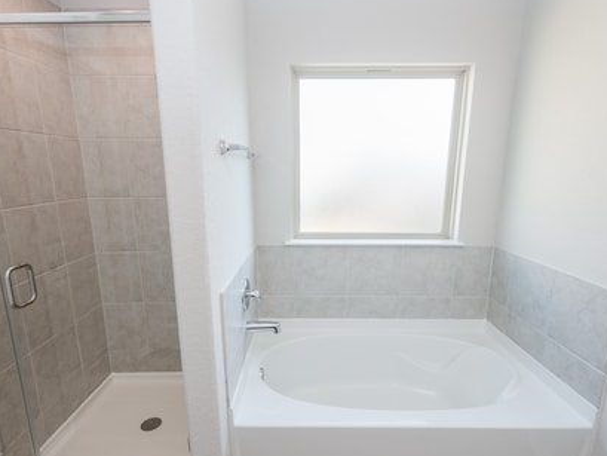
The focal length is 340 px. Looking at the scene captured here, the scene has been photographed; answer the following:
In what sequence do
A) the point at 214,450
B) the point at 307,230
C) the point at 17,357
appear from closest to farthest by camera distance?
the point at 214,450
the point at 17,357
the point at 307,230

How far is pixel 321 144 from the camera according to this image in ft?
6.98

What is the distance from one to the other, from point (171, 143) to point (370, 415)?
1280 mm

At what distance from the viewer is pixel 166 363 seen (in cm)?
224

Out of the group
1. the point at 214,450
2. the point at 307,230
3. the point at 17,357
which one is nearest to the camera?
the point at 214,450

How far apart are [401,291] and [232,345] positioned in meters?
1.18

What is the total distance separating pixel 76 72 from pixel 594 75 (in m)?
2.48

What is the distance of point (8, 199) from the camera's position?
1.49 meters

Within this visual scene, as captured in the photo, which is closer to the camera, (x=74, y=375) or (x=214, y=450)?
(x=214, y=450)

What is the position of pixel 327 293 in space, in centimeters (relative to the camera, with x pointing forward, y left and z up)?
(214, -15, -42)

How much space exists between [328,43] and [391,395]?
2.06 metres

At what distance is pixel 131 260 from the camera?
2.14 metres

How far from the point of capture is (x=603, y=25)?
53.2 inches

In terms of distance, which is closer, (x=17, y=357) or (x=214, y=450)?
(x=214, y=450)

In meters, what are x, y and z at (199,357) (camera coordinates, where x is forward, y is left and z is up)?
(1.13, 0.35, -0.44)

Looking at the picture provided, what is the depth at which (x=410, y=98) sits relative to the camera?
2073 mm

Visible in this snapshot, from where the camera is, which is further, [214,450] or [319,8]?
[319,8]

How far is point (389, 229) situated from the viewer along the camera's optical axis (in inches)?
86.2

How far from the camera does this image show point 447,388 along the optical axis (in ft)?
6.49

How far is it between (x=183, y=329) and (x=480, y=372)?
1.65m

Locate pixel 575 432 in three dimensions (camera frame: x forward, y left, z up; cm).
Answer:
(132, -110, -83)

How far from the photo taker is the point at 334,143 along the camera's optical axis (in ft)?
6.96

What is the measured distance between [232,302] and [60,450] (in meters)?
1.29
